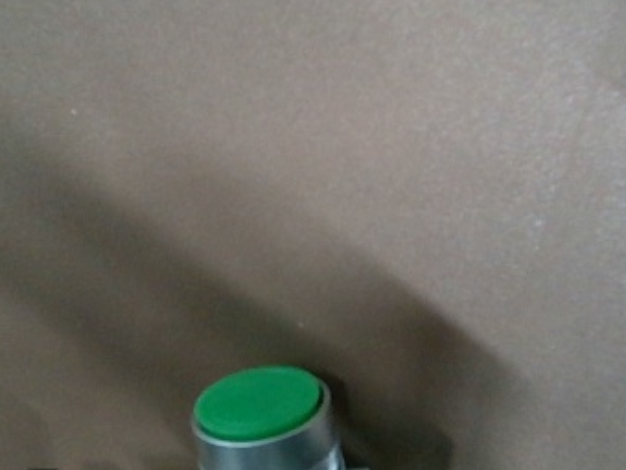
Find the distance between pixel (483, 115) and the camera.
128 mm.
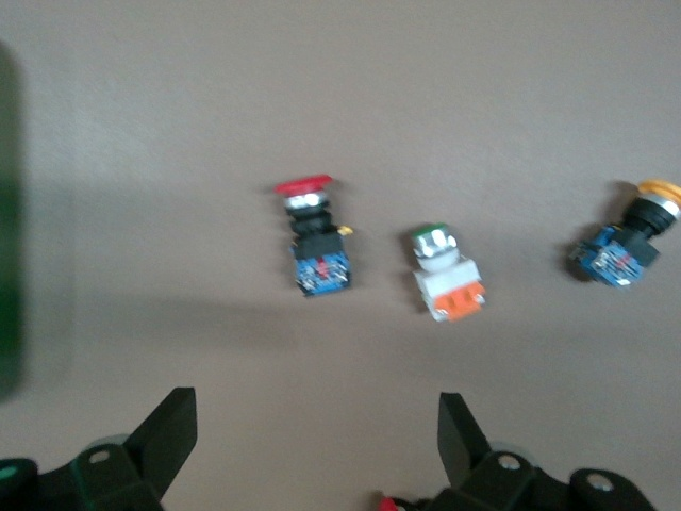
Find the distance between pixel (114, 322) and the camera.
291 mm.
